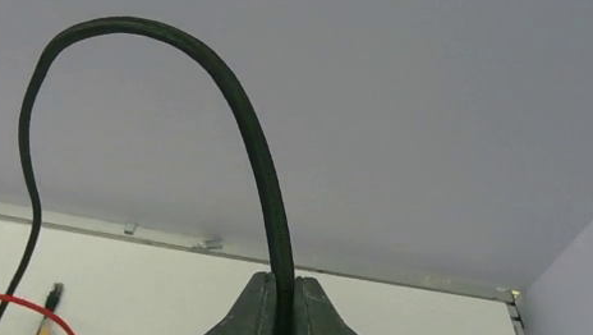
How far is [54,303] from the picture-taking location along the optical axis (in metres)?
0.683

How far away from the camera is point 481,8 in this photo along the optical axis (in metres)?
0.590

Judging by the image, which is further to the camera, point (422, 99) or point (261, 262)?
point (261, 262)

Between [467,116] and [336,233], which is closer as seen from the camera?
[467,116]

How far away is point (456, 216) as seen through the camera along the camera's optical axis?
795 mm

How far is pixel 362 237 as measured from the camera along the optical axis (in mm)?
826

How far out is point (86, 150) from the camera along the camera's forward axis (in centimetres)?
72.2

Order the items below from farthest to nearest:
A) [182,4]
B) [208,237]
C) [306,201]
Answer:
[208,237]
[306,201]
[182,4]

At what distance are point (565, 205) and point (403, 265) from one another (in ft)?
0.824

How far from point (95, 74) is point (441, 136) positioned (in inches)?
16.62

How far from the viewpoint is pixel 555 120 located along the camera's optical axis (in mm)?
683

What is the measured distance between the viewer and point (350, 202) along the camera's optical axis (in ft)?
2.557

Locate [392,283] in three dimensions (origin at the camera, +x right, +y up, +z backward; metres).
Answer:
(0.152, -0.182, -0.860)

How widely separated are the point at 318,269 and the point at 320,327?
0.760 m

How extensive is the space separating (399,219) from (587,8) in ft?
1.163

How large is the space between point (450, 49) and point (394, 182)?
0.203m

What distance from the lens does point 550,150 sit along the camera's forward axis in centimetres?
71.3

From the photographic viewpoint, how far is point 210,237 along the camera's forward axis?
2.726 ft

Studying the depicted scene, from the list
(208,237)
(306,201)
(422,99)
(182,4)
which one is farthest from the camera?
(208,237)

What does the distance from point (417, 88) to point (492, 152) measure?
0.485ft

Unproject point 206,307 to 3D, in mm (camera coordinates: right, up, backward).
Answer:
(-122, -191, -741)

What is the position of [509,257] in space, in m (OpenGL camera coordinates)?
(0.332, -0.141, -0.856)

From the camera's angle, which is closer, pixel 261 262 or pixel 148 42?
pixel 148 42
